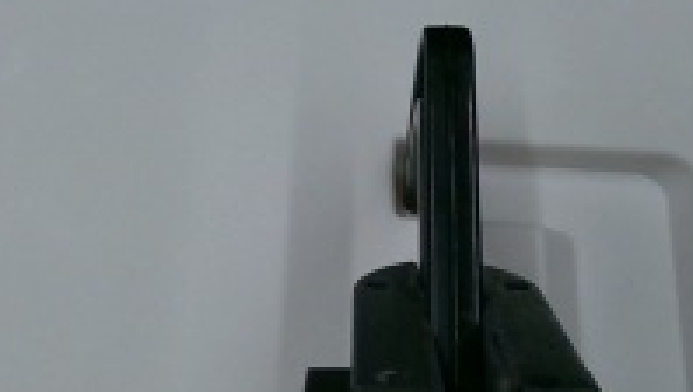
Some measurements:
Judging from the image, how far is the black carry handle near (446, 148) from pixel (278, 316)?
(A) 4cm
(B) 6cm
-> (A)
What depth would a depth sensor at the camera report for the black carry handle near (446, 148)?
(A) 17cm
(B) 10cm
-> (B)
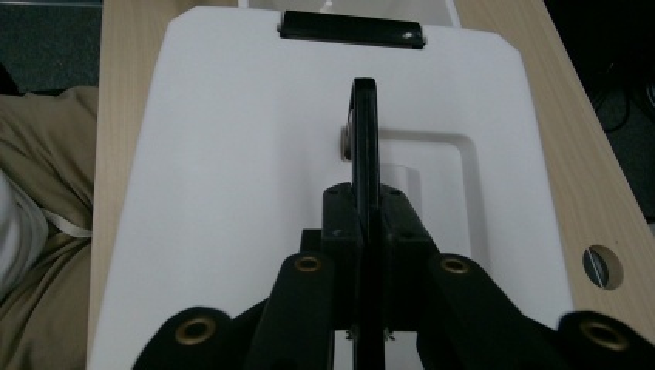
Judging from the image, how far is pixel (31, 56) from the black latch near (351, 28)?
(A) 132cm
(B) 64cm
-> (A)
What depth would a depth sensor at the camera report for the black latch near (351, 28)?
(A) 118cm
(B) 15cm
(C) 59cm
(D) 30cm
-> (B)
